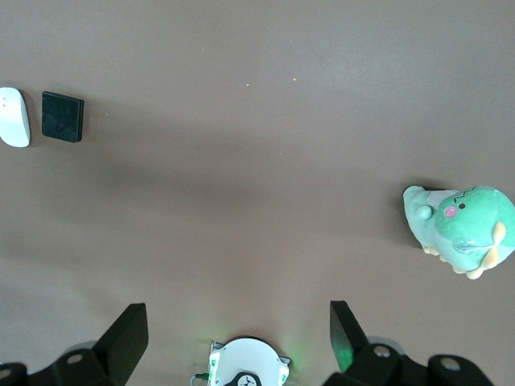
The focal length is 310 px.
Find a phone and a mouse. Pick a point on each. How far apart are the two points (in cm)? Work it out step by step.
Phone: at (63, 117), depth ≈ 58.9 cm
Mouse: at (14, 117), depth ≈ 59.5 cm
Offset in the image plane ≈ 9.9 cm
Depth offset = 59.5 − 58.9 = 0.6 cm
Straight-line distance = √(offset in the image plane² + depth offset²) = √(9.9² + 0.6²) = 9.9 cm
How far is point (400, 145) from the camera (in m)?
0.563
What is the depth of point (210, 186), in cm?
61.8
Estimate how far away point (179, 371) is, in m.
0.773
